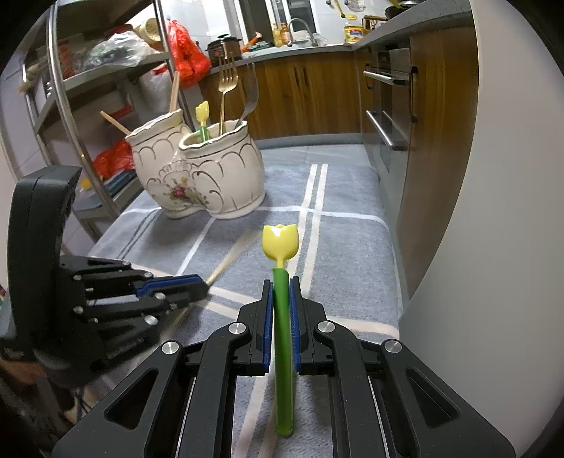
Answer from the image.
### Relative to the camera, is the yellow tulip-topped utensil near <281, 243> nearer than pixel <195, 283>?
yes

